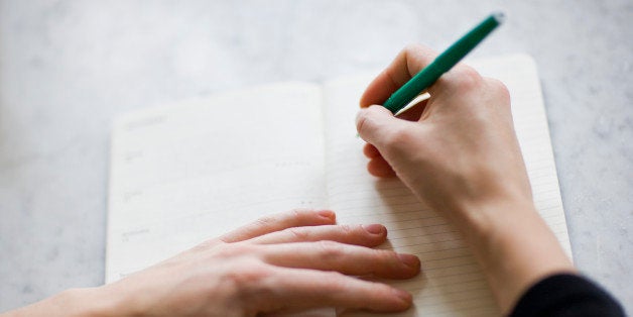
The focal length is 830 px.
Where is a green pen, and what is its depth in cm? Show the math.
Position in the image: (441, 64)
Opposite edges: (387, 108), (502, 13)
Span in the image = √((502 − 387)² + (108 − 13)²) = 149 px
Actual span ≈ 8.2 cm
Depth = focal length × actual span / span in the image = 830 × 8.2 / 149 = 45.7 cm
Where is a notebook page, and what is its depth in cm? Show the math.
Position in the image: (211, 171)
Opposite edges: (108, 221), (320, 116)
Span in the image = √((320 − 108)² + (221 − 116)²) = 237 px
Actual span ≈ 15.1 cm
Depth = focal length × actual span / span in the image = 830 × 15.1 / 237 = 52.9 cm
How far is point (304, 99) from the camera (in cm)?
55.0
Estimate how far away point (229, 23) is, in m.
0.616
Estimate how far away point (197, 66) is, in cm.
60.1
